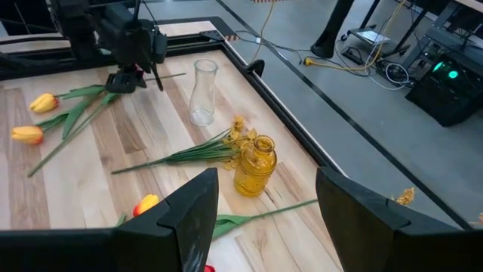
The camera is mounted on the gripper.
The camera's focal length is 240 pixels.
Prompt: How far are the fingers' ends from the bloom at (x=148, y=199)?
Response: ~34.8 cm

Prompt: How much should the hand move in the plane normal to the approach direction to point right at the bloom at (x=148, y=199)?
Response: left 17.1 cm, down 18.2 cm

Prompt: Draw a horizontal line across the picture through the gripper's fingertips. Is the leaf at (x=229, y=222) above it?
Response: no

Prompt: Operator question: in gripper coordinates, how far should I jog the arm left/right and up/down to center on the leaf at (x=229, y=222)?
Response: left 3.9 cm, down 22.5 cm

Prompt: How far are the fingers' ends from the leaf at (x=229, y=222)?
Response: ~33.1 cm

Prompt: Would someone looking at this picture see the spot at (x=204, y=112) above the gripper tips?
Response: yes

